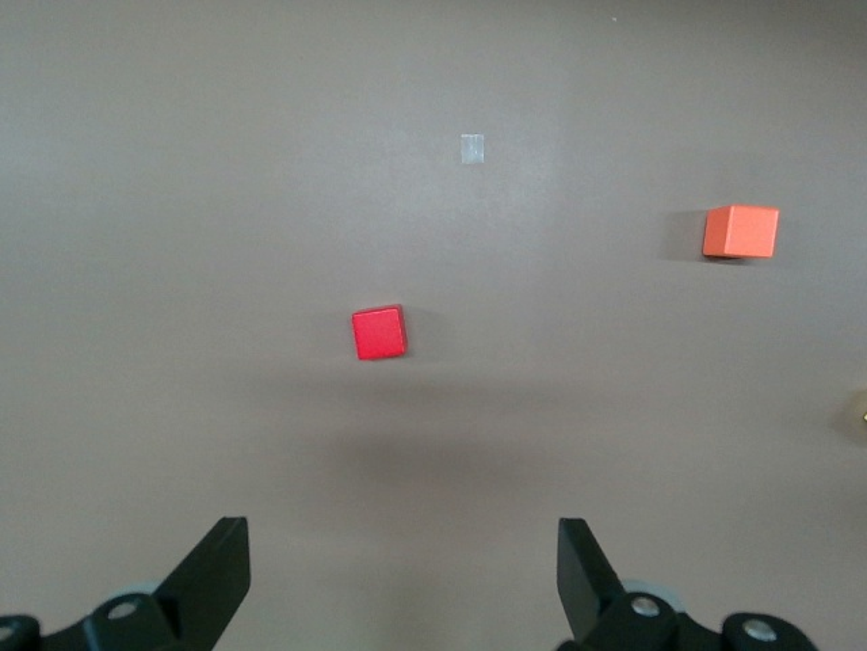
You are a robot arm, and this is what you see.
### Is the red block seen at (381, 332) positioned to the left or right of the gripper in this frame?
left

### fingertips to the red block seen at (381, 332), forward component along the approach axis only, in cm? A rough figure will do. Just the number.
38

